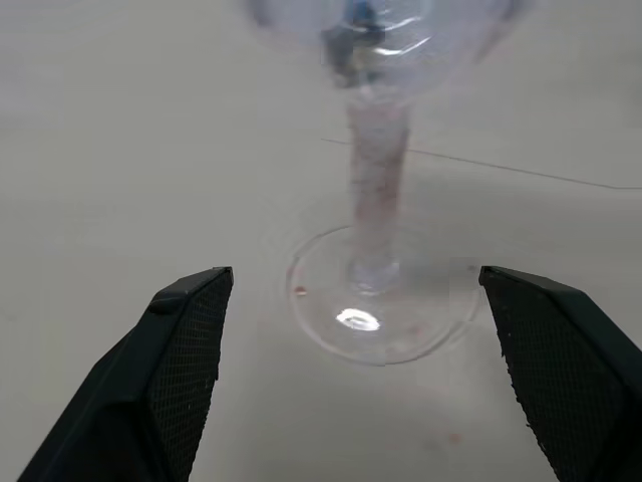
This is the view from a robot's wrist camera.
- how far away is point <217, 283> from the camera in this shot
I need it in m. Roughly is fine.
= 0.09
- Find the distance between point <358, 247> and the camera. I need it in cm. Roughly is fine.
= 19
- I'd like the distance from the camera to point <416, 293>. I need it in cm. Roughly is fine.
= 17
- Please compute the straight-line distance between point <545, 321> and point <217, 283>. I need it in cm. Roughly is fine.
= 7
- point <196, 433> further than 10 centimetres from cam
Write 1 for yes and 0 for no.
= 0
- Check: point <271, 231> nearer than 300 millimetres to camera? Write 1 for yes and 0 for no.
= 1
